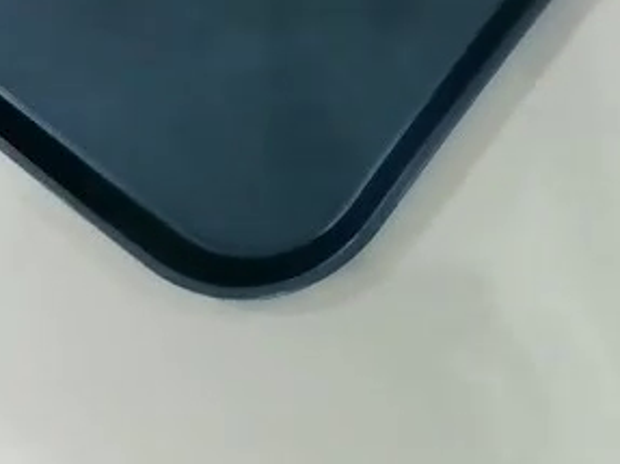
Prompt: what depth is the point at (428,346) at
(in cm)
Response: About 27 cm.

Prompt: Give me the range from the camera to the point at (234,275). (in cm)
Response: About 27 cm.

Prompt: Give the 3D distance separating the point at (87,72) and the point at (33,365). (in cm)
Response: About 12 cm.

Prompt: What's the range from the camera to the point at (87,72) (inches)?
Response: About 12 in.

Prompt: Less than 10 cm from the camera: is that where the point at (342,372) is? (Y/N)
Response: N.

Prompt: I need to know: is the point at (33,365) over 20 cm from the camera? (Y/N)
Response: Y.

